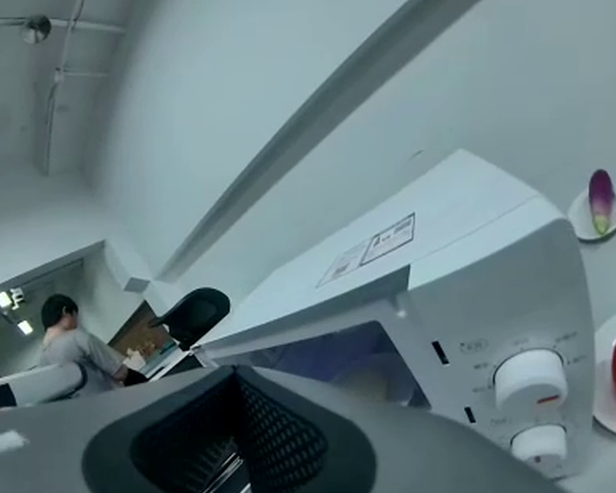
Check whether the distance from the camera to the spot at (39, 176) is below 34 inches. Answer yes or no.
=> no
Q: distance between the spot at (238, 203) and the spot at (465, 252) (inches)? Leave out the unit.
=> 62.2
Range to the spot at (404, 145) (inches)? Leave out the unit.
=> 43.7
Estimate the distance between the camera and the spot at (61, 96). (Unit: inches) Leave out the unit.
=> 44.6
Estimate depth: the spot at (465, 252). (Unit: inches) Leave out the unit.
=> 4.2
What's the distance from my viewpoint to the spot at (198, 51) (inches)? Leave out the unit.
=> 42.2
